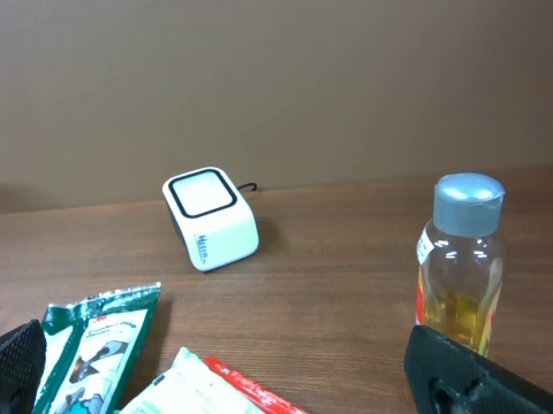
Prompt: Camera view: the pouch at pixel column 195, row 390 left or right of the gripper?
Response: Left

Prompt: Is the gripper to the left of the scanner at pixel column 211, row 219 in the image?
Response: Nope

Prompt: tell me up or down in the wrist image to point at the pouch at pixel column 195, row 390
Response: Down

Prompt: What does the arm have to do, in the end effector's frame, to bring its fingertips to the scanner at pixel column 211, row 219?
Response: Left: 0.019 m, down: 0.126 m, forward: 0.324 m

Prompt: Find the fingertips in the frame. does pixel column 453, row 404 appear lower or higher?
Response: Lower

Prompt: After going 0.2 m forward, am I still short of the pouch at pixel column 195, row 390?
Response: Nope

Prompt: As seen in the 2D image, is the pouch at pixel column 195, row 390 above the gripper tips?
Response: Nope

